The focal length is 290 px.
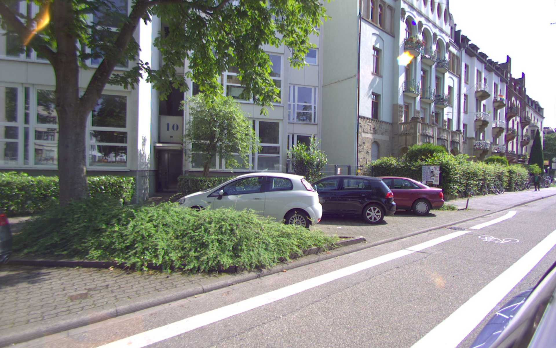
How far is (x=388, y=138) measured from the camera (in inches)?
913

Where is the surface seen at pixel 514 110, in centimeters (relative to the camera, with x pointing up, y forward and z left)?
(934, 4606, -3849)

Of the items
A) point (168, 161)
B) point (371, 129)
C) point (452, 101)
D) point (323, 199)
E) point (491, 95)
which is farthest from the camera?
point (491, 95)

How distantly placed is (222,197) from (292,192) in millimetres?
1722

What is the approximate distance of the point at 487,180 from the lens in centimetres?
1959

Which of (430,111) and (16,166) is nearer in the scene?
(16,166)

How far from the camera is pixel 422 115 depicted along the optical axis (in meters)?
26.0

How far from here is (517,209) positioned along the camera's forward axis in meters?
13.1

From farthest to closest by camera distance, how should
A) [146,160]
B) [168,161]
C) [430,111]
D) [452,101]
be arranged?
1. [452,101]
2. [430,111]
3. [168,161]
4. [146,160]

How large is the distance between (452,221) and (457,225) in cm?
36

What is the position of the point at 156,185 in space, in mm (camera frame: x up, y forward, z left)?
(-761, 15549, 6385)

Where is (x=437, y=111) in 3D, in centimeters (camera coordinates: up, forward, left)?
(568, 2887, -1637)

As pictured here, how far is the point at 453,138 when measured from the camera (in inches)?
1051

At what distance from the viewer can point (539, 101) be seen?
7115 centimetres

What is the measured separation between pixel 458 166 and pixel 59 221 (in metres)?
18.3

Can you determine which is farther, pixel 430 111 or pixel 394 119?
pixel 430 111

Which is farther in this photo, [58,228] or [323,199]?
[323,199]

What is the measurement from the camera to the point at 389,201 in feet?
29.0

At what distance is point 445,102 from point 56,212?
3104 cm

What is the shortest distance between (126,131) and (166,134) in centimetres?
461

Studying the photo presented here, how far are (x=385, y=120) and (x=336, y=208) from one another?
16.1 m

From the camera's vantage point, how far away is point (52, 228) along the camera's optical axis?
16.6 feet

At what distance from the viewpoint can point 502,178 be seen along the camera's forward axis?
22.5 m
